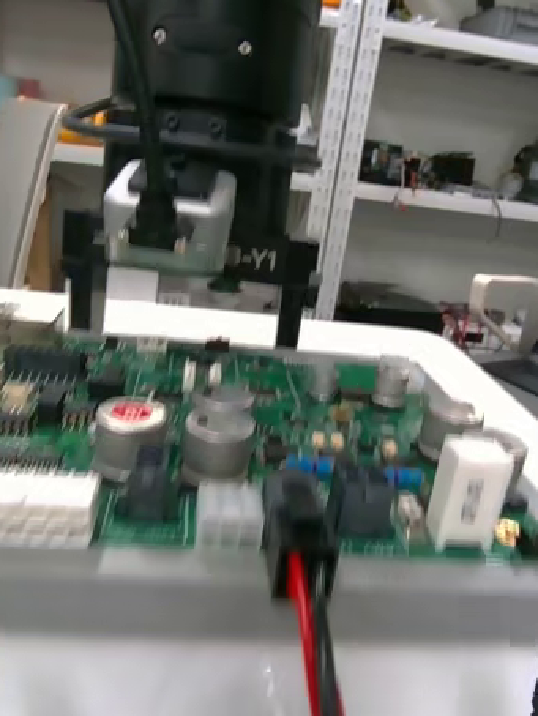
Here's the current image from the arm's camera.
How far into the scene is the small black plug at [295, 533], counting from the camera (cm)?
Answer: roughly 13.0 cm
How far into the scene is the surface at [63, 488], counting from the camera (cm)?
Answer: roughly 13.6 cm
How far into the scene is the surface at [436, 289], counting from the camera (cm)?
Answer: roughly 295.0 cm
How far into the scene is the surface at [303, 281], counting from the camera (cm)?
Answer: roughly 27.4 cm
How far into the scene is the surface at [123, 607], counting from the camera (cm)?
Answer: roughly 13.1 cm
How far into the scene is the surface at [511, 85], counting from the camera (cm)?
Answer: roughly 280.9 cm
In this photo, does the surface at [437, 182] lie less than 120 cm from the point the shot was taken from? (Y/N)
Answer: N
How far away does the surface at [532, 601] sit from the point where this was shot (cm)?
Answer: roughly 13.5 cm
